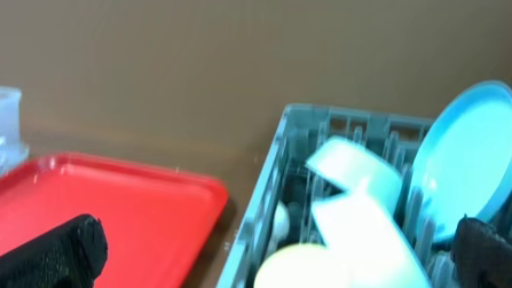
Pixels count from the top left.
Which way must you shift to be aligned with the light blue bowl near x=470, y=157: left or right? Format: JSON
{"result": "right"}
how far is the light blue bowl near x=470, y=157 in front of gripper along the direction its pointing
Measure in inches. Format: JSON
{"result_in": 11.0}
